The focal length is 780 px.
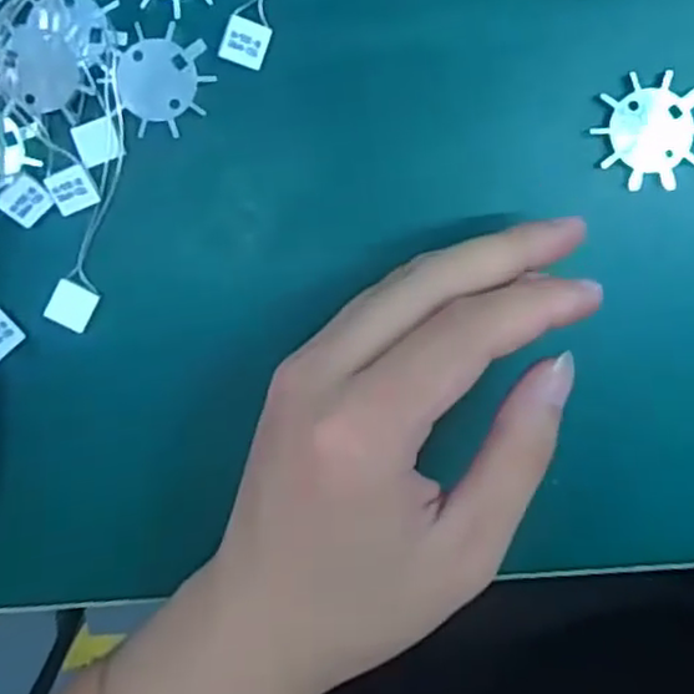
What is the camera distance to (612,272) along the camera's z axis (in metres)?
0.292

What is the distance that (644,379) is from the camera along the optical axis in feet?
0.985

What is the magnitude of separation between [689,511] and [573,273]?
96 millimetres

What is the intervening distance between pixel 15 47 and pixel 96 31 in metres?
0.029

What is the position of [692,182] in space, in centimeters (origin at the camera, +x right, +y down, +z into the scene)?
(12.5, -6.1, 28.0)

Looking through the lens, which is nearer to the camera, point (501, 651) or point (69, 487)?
point (69, 487)

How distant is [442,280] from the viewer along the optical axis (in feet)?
0.741

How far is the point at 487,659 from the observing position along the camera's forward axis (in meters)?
0.426

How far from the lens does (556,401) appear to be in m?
0.236

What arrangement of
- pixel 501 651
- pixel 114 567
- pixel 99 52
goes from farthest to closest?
1. pixel 501 651
2. pixel 114 567
3. pixel 99 52

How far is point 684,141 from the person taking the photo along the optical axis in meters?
0.272

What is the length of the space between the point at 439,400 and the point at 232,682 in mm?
107

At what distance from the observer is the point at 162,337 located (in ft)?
0.997

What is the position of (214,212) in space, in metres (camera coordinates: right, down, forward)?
(-0.050, -0.051, 0.288)

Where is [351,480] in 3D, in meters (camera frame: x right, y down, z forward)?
(0.001, 0.033, 0.211)

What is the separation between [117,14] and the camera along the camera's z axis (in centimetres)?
26.1

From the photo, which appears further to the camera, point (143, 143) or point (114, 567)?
point (114, 567)

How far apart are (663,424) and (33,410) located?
9.26 inches

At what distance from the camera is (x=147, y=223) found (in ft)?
0.930

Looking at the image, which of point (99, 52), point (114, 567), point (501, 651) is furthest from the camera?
point (501, 651)

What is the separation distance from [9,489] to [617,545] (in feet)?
0.742

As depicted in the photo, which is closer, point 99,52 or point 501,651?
point 99,52

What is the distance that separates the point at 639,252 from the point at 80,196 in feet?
0.675
